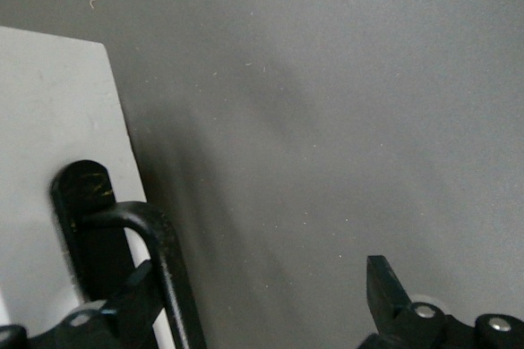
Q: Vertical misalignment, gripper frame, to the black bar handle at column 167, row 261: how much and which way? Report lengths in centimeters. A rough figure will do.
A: Shift 2 cm up to line up.
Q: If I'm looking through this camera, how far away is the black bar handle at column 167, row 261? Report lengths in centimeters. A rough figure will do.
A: Maybe 13 cm.
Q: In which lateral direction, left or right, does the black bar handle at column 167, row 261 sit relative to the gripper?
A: I'd say left.
